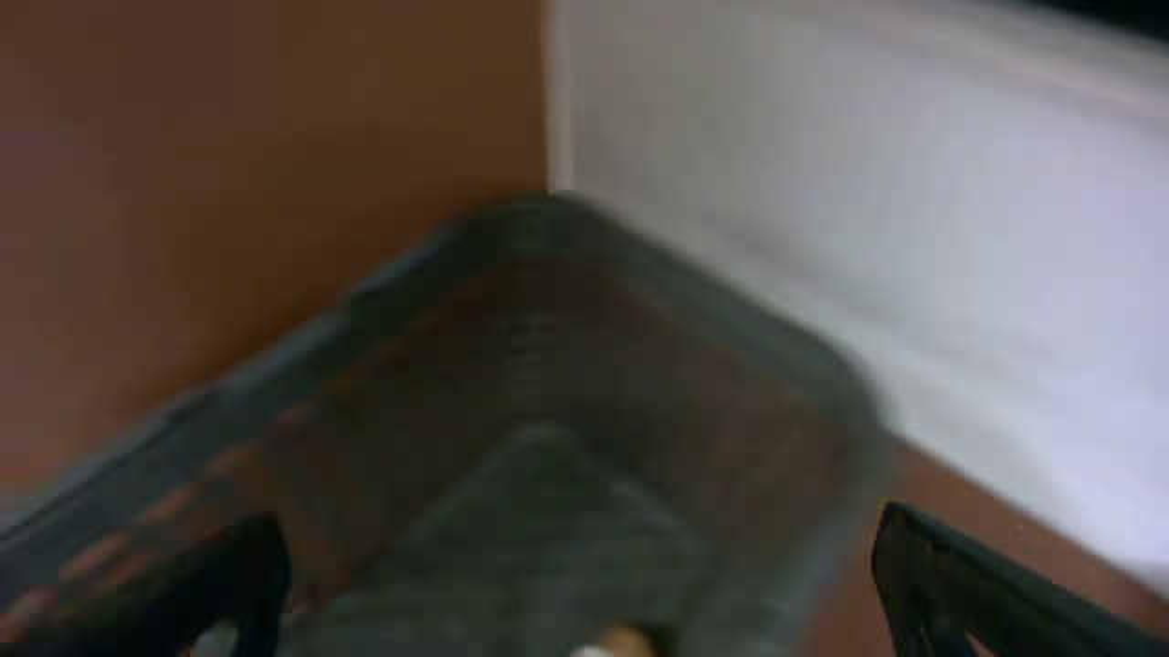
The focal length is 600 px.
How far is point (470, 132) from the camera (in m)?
0.66
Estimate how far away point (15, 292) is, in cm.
43.2
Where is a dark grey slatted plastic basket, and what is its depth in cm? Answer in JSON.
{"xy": [558, 449], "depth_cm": 57.8}
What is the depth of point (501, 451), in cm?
57.4
